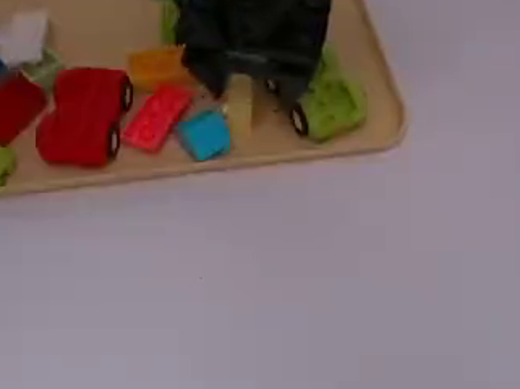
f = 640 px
**How far must the fingertips go to be at the wooden tray @ (272, 154)? (Unit: millimeters) No need to be exact.**
419 mm

